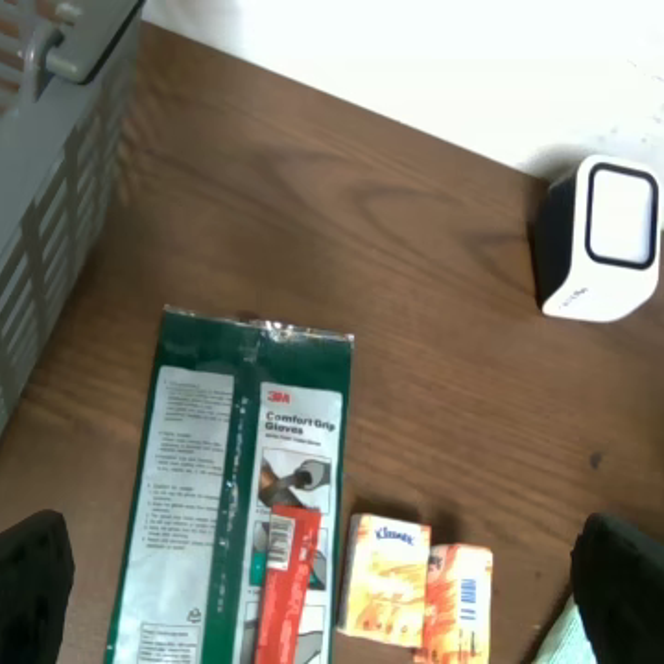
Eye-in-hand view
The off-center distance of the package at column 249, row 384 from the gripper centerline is two inches to the left.
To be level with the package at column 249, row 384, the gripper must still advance twelve inches.
